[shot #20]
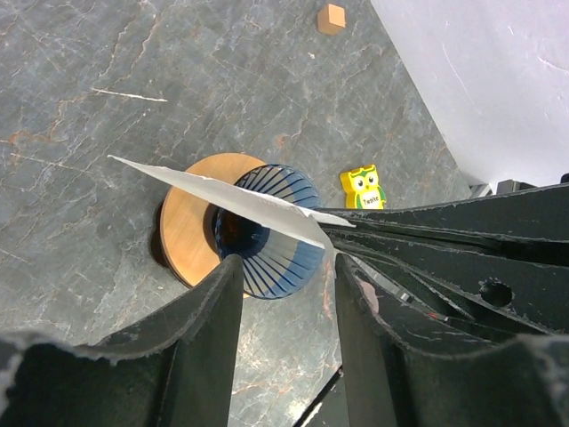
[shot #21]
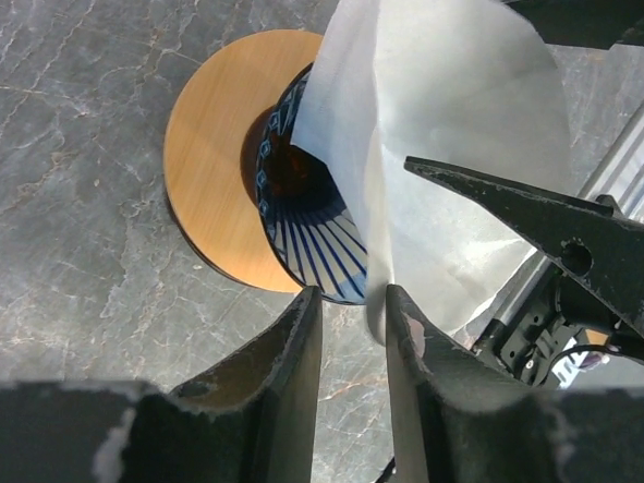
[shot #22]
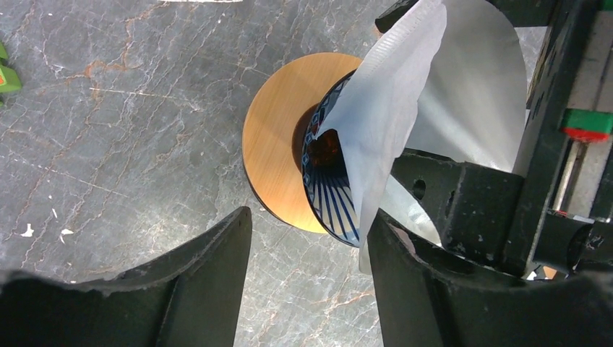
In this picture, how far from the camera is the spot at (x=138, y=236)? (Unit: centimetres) 26.5 centimetres, roughly.
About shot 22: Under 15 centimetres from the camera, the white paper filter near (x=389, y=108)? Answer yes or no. Yes
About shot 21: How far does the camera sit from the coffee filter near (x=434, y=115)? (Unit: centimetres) Roughly 14.1 centimetres from the viewpoint.
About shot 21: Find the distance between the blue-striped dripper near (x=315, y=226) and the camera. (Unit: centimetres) Roughly 20.6 centimetres from the viewpoint.
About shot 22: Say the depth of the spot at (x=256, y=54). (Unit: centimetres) Roughly 27.9 centimetres.
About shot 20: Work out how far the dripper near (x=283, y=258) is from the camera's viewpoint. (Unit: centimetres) It's about 30.8 centimetres away.
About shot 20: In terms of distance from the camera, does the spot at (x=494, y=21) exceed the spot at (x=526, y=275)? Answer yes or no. Yes
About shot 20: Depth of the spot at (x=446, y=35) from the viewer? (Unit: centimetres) 54.8 centimetres.
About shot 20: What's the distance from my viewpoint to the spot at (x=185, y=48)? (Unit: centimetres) Roughly 40.5 centimetres from the viewpoint.
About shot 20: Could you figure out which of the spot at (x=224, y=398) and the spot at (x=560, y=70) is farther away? The spot at (x=560, y=70) is the farther one.
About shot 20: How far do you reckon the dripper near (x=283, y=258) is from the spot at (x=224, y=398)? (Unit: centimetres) ~20.2 centimetres
